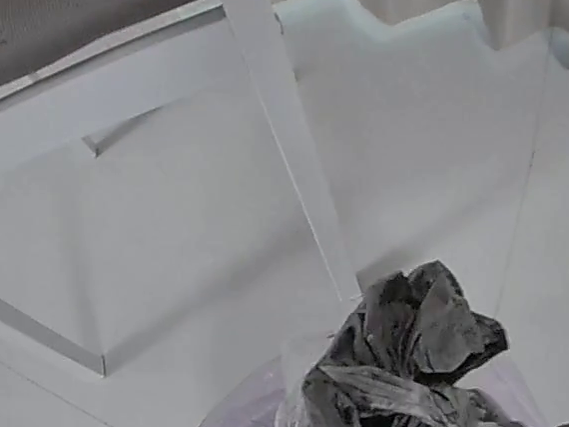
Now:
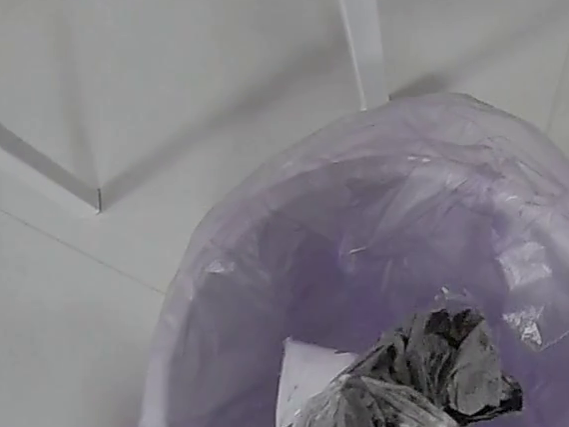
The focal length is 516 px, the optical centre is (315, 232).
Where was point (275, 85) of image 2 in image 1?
[259, 263]
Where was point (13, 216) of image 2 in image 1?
[25, 376]
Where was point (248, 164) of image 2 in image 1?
[236, 336]
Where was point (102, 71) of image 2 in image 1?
[105, 244]
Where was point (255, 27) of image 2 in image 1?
[240, 207]
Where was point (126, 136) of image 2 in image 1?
[127, 307]
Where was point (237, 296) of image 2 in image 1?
out of view
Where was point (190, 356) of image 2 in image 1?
out of view
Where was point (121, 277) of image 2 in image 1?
out of view
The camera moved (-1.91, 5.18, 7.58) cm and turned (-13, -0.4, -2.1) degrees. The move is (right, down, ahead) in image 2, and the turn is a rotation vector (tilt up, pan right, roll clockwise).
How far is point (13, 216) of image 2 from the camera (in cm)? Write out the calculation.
In image 1: (25, 376)
Lens distortion: too large to triangulate
Depth: about 57.8 cm
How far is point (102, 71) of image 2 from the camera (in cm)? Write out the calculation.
In image 1: (105, 244)
Lens distortion: too large to triangulate
Depth: about 61.7 cm
